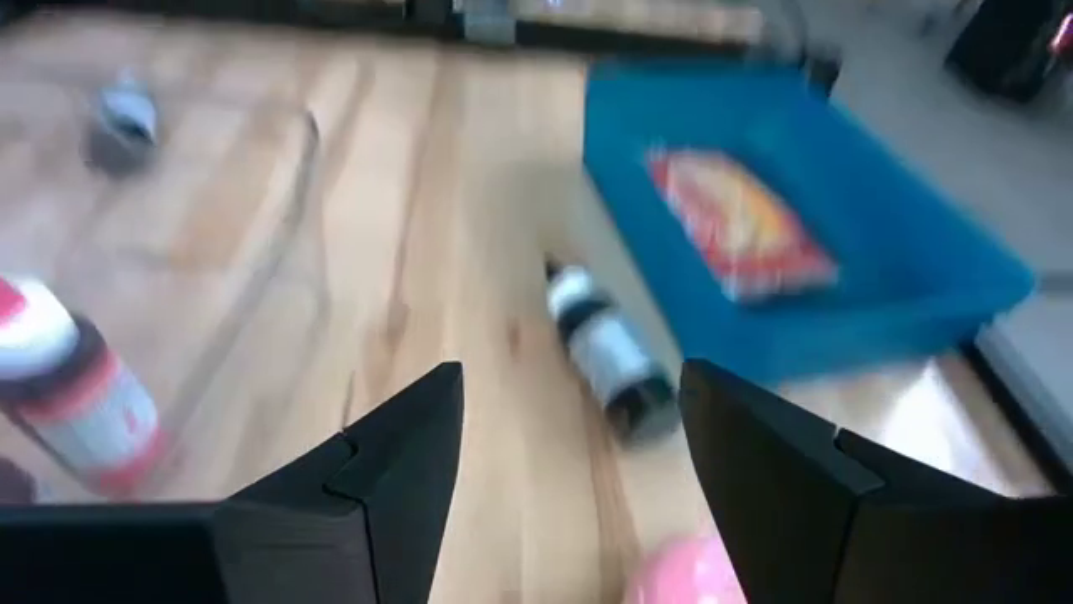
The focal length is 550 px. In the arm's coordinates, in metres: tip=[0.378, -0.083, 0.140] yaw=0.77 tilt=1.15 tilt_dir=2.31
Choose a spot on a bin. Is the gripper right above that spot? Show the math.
Bin: at (906, 252)
Spot straight below the gripper: below the picture
Error right in the picture ~ 0.244 m
Error up in the picture ~ 0.208 m
Picture right, in the arm's axes = (cos(yaw), sin(yaw)) = (cos(0.77), sin(0.77)) = (0.718, 0.696)
Picture up, in the arm's axes = (-sin(yaw), cos(yaw)) = (-0.696, 0.718)
Move = error right * picture right + error up * picture up = 0.244 * (0.718, 0.696) + 0.208 * (-0.696, 0.718) = (0.030, 0.319) m
New position = tip + move = (0.378, -0.083) + (0.030, 0.319) = (0.408, 0.236) m
Distance to move = sqrt(0.030**2 + 0.319**2) = 0.320 m
Lined up (within 0.02 m)? 0.320 >= 0.02, so no
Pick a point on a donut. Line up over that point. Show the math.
Donut: at (688, 576)
Spot straight below the gripper: below the picture
Error right in the picture ~ 0.058 m
Error up in the picture ~ 0.007 m
Picture right, in the arm's axes = (cos(yaw), sin(yaw)) = (cos(0.77), sin(0.77)) = (0.718, 0.696)
Picture up, in the arm's axes = (-sin(yaw), cos(yaw)) = (-0.696, 0.718)
Move = error right * picture right + error up * picture up = 0.058 * (0.718, 0.696) + 0.007 * (-0.696, 0.718) = (0.037, 0.045) m
New position = tip + move = (0.378, -0.083) + (0.037, 0.045) = (0.415, -0.038) m
Distance to move = sqrt(0.037**2 + 0.045**2) = 0.058 m
Lined up before the move (within 0.02 m)? 0.058 >= 0.02, so no
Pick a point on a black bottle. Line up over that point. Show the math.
Black bottle: at (604, 354)
Spot straight below the gripper: below the picture
Error right in the picture ~ 0.033 m
Error up in the picture ~ 0.106 m
Picture right, in the arm's axes = (cos(yaw), sin(yaw)) = (cos(0.77), sin(0.77)) = (0.718, 0.696)
Picture up, in the arm's axes = (-sin(yaw), cos(yaw)) = (-0.696, 0.718)
Move = error right * picture right + error up * picture up = 0.033 * (0.718, 0.696) + 0.106 * (-0.696, 0.718) = (-0.050, 0.099) m
New position = tip + move = (0.378, -0.083) + (-0.050, 0.099) = (0.328, 0.016) m
Distance to move = sqrt((-0.050)**2 + 0.099**2) = 0.111 m
Lined up before the move (within 0.02 m)? 0.111 >= 0.02, so no
